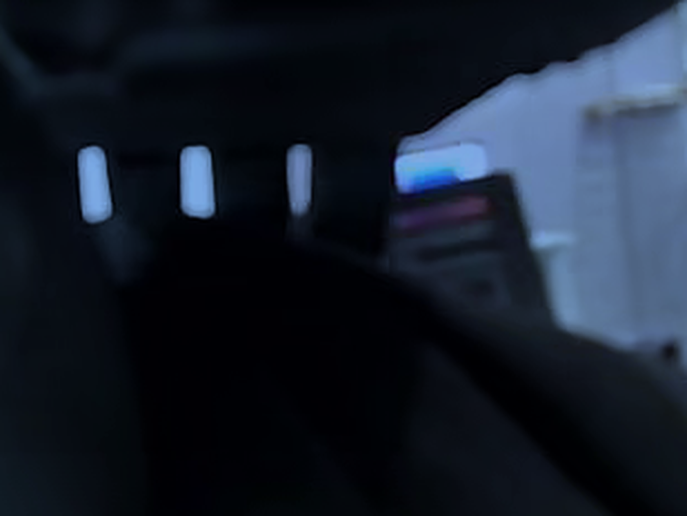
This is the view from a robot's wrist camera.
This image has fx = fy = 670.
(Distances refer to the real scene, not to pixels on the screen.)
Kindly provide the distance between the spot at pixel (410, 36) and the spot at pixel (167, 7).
I get 2.3cm.

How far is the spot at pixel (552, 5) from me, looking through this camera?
The camera is 6.9cm from the spot at pixel (552, 5).

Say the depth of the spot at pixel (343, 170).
14.8cm from the camera.

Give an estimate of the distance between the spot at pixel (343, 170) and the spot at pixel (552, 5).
Straight line: 8.2cm.

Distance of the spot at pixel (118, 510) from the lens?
It's roughly 6.9cm from the lens.

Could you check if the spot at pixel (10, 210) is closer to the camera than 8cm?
Yes

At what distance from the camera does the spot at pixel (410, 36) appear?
I'd estimate 6.8cm.

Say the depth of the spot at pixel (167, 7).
6.1cm, roughly.

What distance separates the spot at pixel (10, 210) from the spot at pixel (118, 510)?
Somewhere around 3.4cm.

